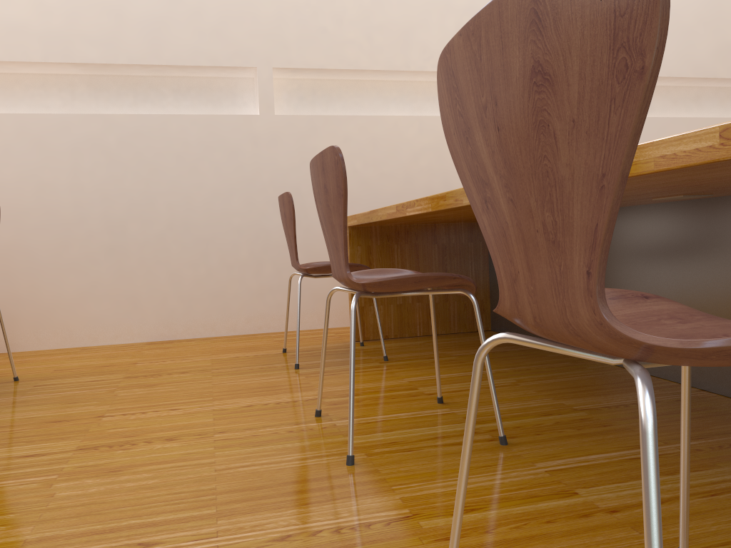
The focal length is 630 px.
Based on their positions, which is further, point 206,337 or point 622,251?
point 206,337

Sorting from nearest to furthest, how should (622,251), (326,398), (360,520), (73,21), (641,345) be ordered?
(641,345)
(360,520)
(326,398)
(622,251)
(73,21)

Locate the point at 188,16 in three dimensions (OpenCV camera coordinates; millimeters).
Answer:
(-947, -1373, 3379)

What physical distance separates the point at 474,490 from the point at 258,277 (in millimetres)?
2491

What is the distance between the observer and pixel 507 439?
1.48 meters

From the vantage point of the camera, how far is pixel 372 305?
10.1ft

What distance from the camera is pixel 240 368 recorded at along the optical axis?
251 cm

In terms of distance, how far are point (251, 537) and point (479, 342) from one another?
197 cm

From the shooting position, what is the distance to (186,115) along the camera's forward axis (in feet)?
11.1

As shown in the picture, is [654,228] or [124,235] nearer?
[654,228]

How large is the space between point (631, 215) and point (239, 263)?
2098 mm

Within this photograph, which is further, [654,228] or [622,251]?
[622,251]

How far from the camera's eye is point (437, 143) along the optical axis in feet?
12.3

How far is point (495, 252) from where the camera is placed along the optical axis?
683 mm

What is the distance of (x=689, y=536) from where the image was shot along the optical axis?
974 mm

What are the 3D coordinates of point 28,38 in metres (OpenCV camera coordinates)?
(-1.70, -1.19, 3.20)

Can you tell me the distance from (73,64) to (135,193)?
0.72 m

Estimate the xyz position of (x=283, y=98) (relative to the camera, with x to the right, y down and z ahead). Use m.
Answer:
(-0.49, -1.03, 3.73)

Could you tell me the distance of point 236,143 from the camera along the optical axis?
3.46 m

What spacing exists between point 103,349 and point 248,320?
2.49ft

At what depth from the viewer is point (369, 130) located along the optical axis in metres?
3.64

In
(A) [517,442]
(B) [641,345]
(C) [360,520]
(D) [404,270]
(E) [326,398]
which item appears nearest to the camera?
(B) [641,345]

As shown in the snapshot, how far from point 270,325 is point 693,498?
2673mm
